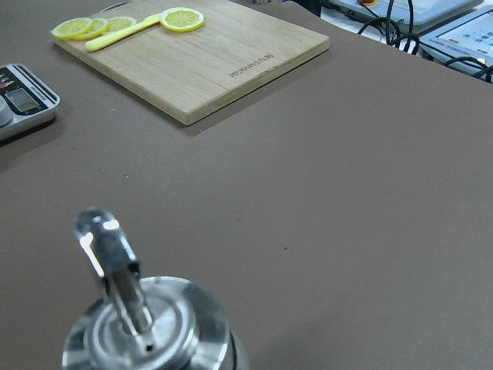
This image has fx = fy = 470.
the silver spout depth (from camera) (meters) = 0.118
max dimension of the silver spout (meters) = 0.039
